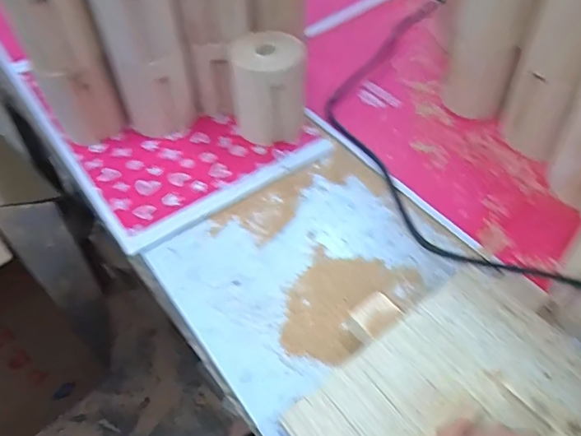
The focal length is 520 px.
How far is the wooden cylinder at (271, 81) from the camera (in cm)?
58.3
